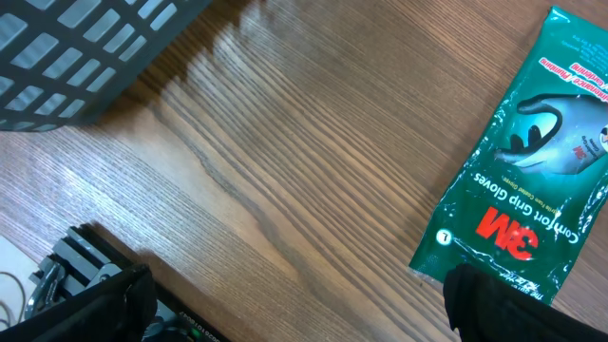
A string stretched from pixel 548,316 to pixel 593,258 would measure 33.5 cm.
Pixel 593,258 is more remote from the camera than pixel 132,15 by 7.7 cm.
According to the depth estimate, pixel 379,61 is 30.5 cm from the camera.
